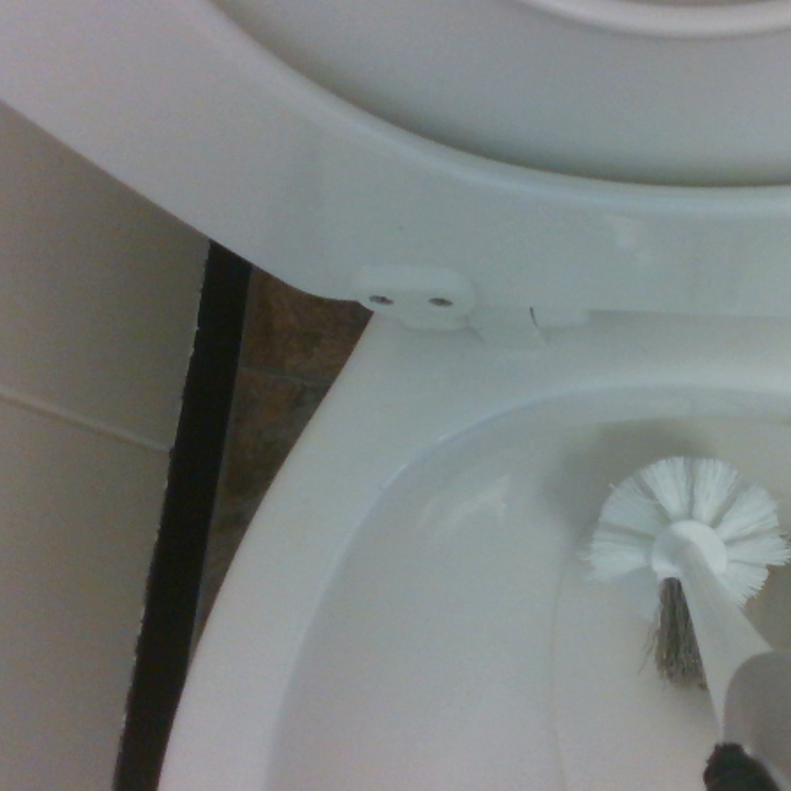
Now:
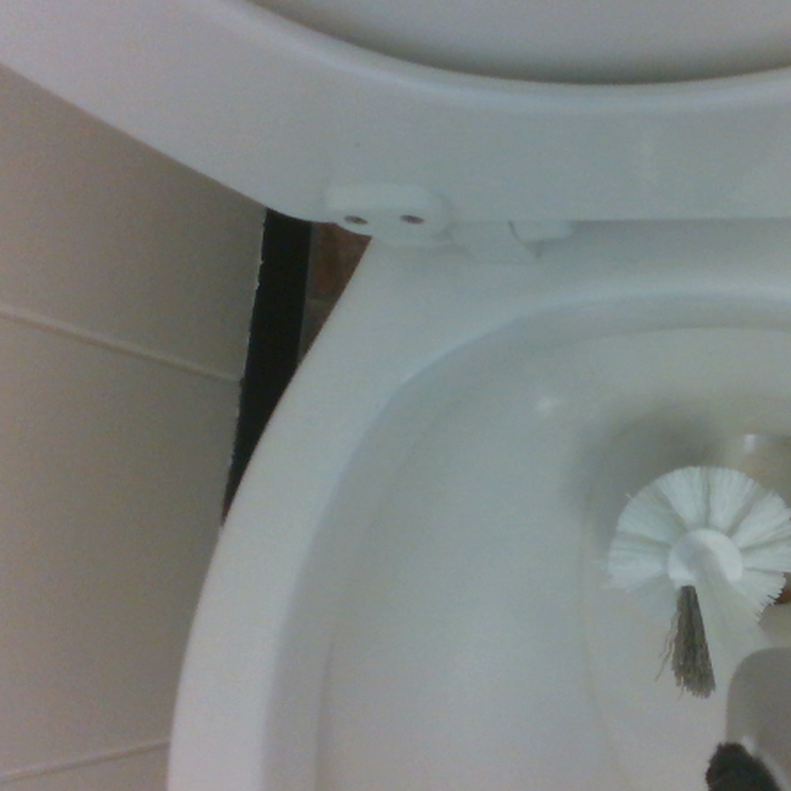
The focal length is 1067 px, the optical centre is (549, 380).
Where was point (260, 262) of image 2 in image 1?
[196, 329]
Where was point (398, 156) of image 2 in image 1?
[442, 241]
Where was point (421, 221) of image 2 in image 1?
[448, 304]
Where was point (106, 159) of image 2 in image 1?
[53, 219]
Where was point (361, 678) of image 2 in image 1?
[333, 770]
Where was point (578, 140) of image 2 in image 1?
[631, 236]
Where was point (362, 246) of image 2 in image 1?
[300, 317]
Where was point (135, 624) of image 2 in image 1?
[52, 707]
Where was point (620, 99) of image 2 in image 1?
[685, 201]
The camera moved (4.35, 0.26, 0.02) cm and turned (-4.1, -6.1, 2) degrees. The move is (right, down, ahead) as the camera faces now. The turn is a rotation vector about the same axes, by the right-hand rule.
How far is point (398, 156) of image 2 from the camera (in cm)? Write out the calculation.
Same point in image 1: (442, 241)
Lens distortion: small
Corrected for the turn = (442, 241) rotated by (4.1, 6.1, -2) degrees = (549, 165)
Parallax in x = 549 - 398 = 151 px
Pixels from centre = 549 - 549 = 0 px
Depth = (focal length × move right - pixels from centre × move ahead) / parallax = (1067 × 4.35 - 0 × 0.02) / 151 = (4641.45 - 0) / 151 = 4641.45 / 151 = 30.7 cm
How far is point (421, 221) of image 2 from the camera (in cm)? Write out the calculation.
Same point in image 1: (448, 304)
Lens distortion: small
Corrected for the turn = (448, 304) rotated by (4.1, 6.1, -2) degrees = (558, 229)
Parallax in x = 558 - 421 = 137 px
Pixels from centre = 558 - 549 = 9 px
Depth = (focal length × move right - pixels from centre × move ahead) / parallax = (1067 × 4.35 - 9 × 0.02) / 137 = (4641.45 - 0.18) / 137 = 4641.27 / 137 = 33.9 cm
